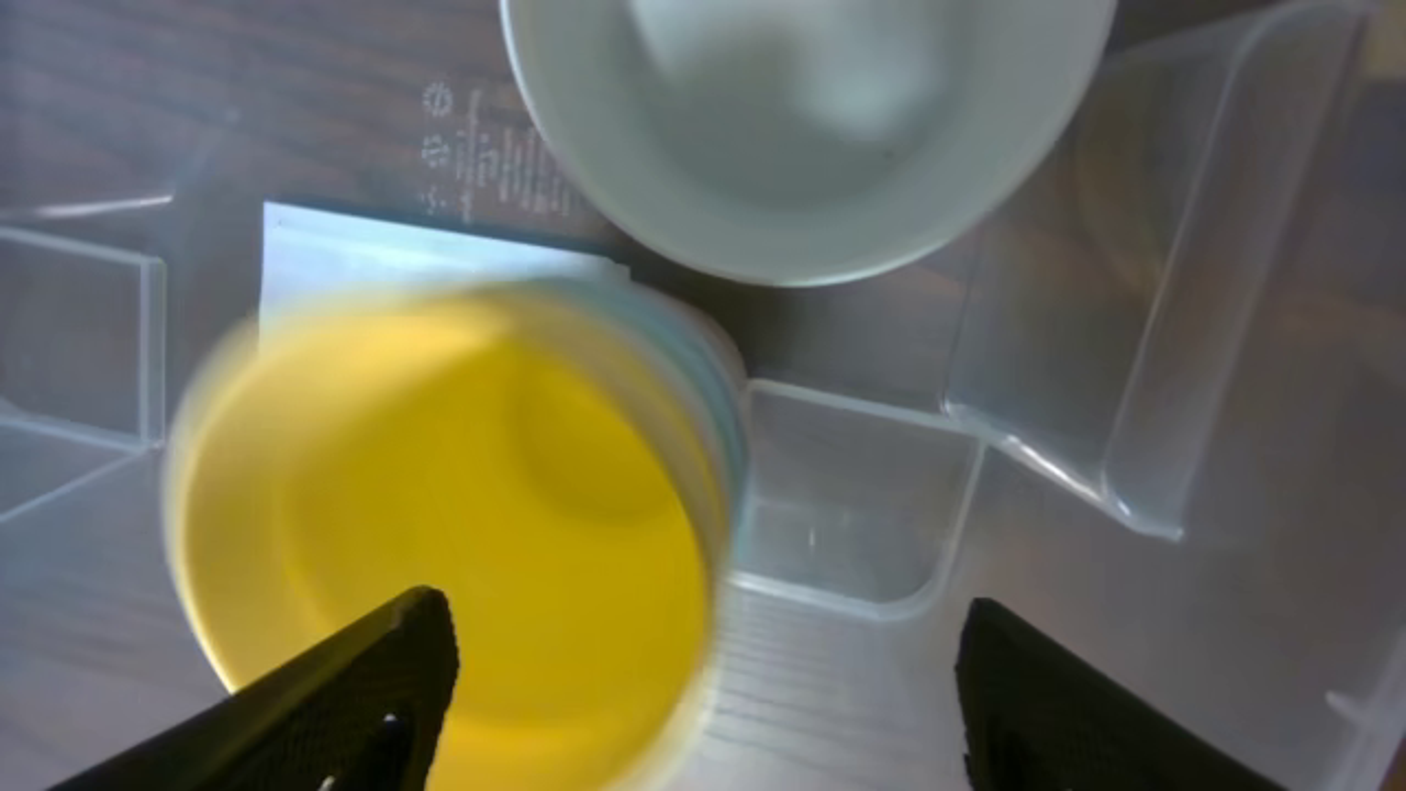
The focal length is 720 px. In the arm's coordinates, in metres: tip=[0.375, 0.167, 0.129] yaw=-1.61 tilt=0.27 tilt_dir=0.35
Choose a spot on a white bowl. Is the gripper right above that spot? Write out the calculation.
White bowl: pixel (794, 135)
Spot straight below the gripper: (743, 425)
Offset right in the image ~ 0.014 m
Offset up in the image ~ 0.086 m
Image right, in the arm's axes = (cos(yaw), sin(yaw)) = (cos(-1.61), sin(-1.61)) = (-0.039, -0.999)
Image up, in the arm's axes = (-sin(yaw), cos(yaw)) = (0.999, -0.039)
Move = offset right * image right + offset up * image up = 0.014 * (-0.039, -0.999) + 0.086 * (0.999, -0.039) = (0.085, -0.017) m
New position = tip + move = (0.375, 0.167) + (0.085, -0.017) = (0.460, 0.150) m
Distance to move = sqrt(0.085**2 + (-0.017)**2) = 0.087 m
Lined up (within 0.02 m)? 0.087 >= 0.02, so no
